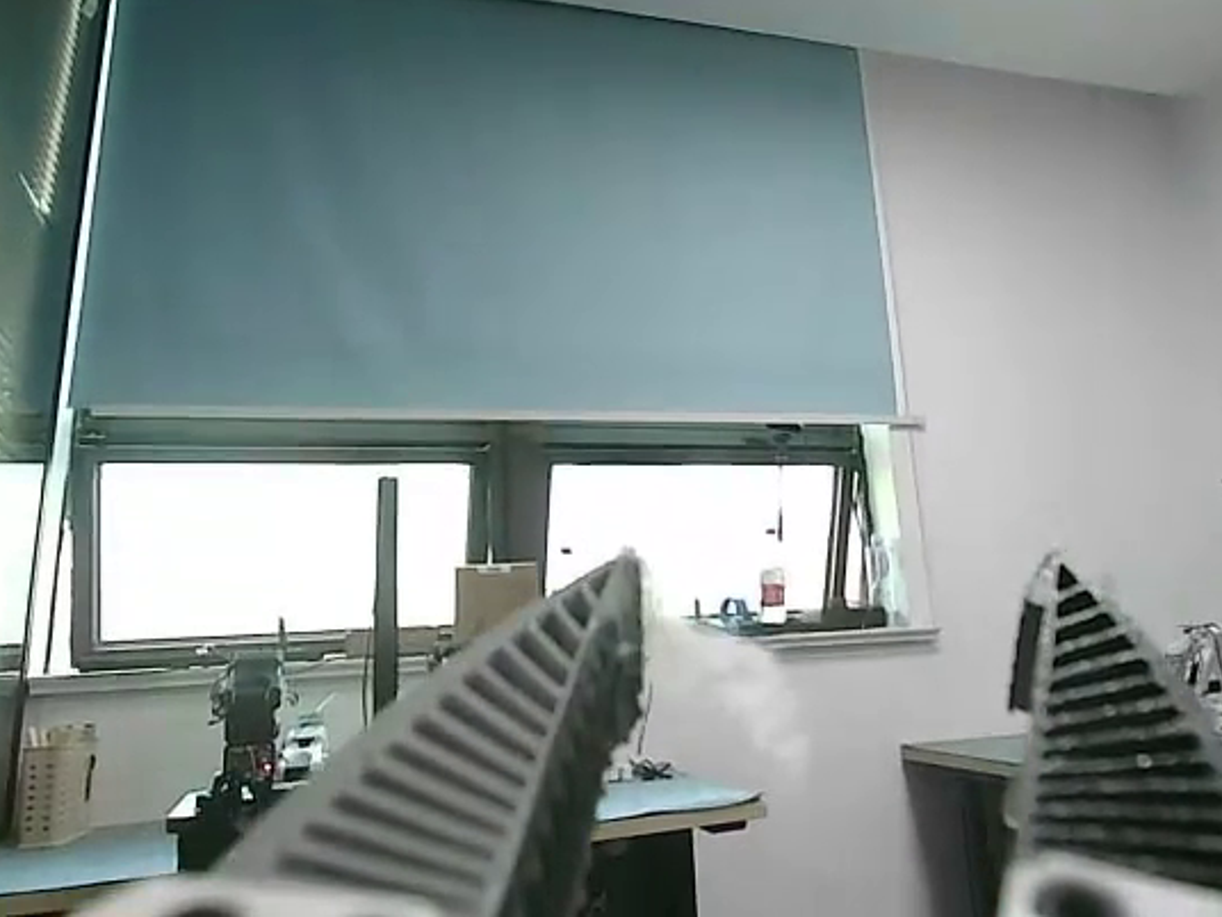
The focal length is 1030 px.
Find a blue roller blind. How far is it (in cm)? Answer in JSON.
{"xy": [475, 190], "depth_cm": 193.1}
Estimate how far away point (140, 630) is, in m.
1.757
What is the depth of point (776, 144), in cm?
217.2
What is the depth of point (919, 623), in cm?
202.9
